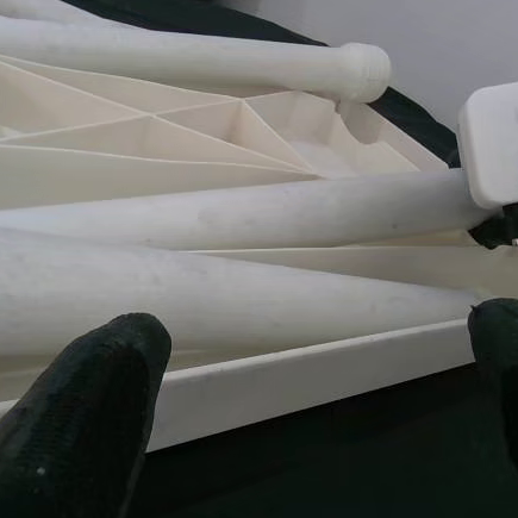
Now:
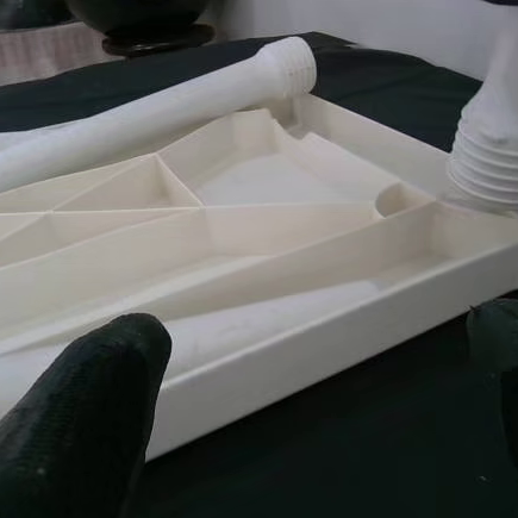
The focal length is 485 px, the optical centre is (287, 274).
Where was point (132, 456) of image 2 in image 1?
on the gripper
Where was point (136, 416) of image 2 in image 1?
on the gripper
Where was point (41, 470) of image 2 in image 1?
on the gripper
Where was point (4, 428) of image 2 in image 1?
on the gripper
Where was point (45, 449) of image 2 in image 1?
on the gripper
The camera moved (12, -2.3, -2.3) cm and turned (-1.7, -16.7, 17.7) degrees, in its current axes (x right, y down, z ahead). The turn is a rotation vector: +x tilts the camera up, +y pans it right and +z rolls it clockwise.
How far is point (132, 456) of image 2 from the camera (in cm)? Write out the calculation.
Match in image 1: it moves with the camera, so can't triangulate
Depth: about 7.8 cm
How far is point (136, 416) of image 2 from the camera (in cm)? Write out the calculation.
Match in image 1: it moves with the camera, so can't triangulate
Depth: about 8.0 cm
